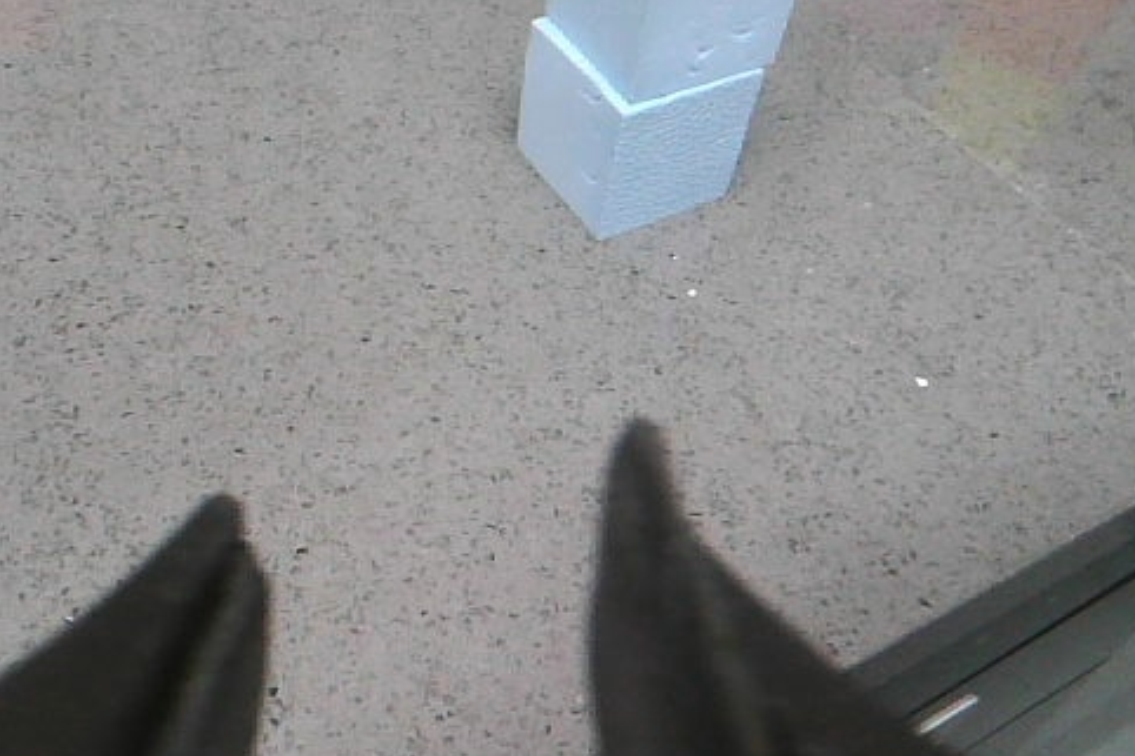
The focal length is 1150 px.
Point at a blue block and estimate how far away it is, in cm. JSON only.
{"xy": [629, 161], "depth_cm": 39.9}
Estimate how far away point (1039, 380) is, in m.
0.392
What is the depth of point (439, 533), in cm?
33.7
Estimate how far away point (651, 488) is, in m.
0.114
